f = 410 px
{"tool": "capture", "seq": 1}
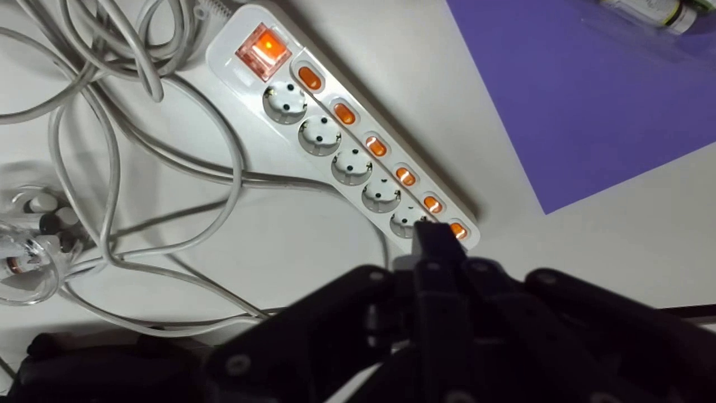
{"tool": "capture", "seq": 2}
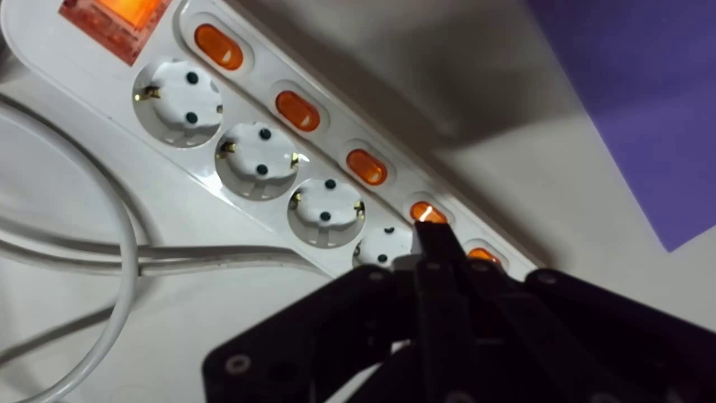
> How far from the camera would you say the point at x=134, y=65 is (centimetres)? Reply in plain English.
About 17.6 centimeters.
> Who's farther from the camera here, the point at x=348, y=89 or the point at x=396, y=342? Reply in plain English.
The point at x=348, y=89, by depth.
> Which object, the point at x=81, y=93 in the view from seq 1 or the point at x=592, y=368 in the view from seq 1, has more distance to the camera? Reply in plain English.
I'd go with the point at x=81, y=93 in the view from seq 1.
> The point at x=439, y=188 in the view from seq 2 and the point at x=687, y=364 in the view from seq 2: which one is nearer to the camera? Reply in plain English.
The point at x=687, y=364 in the view from seq 2.
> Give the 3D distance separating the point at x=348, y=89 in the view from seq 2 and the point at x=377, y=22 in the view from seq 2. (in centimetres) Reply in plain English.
I get 3.6 centimeters.
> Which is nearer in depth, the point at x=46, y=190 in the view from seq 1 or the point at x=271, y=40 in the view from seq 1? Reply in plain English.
Closer: the point at x=271, y=40 in the view from seq 1
